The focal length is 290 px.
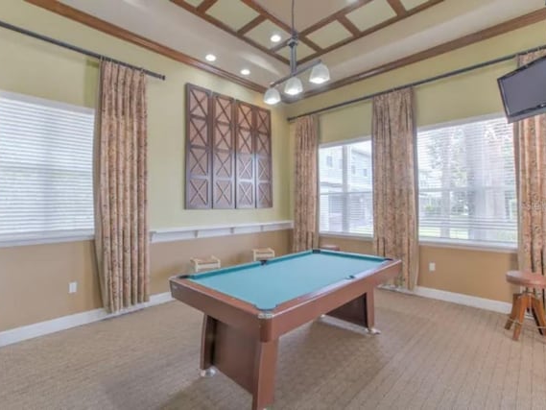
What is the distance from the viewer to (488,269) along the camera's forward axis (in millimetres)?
3683

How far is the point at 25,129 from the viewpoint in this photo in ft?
9.64

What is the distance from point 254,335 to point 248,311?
5.1 inches

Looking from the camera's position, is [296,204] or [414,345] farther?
[296,204]

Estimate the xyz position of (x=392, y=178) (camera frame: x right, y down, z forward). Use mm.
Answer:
(1819, -408, 4390)

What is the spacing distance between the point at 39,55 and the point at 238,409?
3896 mm

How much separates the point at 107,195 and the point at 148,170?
642 millimetres

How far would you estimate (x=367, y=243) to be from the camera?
4.79 meters

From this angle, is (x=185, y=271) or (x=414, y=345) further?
(x=185, y=271)

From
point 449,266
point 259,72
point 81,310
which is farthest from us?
point 259,72

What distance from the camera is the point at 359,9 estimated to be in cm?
347

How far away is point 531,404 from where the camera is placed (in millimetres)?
1935

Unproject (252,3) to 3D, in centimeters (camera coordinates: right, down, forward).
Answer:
(-24, -233, 331)

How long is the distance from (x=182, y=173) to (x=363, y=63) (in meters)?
3.25

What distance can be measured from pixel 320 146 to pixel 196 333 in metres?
3.86

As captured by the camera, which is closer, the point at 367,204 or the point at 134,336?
the point at 134,336

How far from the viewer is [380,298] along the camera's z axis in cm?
407

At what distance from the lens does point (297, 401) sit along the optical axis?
6.41 feet

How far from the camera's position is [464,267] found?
3.86m

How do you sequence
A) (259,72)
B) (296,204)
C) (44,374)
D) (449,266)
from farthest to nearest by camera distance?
(296,204)
(259,72)
(449,266)
(44,374)

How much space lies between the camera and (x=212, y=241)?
4581mm

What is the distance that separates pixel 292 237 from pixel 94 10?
4.63 metres

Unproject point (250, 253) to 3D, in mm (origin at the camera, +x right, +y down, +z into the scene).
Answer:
(-397, 873, 5094)
